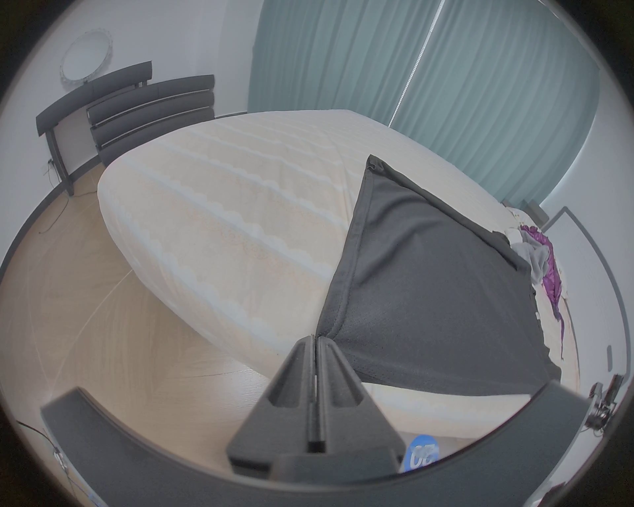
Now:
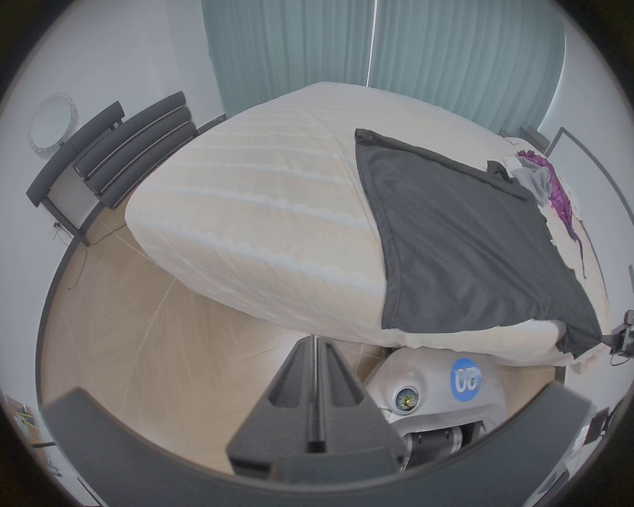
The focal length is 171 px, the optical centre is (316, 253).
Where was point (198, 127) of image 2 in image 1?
[217, 115]
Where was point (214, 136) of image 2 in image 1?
[217, 127]
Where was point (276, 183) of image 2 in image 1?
[257, 201]
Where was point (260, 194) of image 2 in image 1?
[233, 210]
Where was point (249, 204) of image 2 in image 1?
[215, 218]
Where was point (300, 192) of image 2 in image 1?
[282, 222]
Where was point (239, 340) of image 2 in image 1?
[184, 353]
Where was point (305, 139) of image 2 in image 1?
[310, 158]
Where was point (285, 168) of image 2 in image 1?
[274, 185]
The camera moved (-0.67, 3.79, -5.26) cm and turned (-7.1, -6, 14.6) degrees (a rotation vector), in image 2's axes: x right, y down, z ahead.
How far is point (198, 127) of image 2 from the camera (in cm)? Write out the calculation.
Match in image 1: (217, 115)
Lens distortion: too large to triangulate
Depth ≈ 149.6 cm
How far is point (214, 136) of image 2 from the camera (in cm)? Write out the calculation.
Match in image 1: (217, 127)
Lens distortion: too large to triangulate
Depth ≈ 36.6 cm
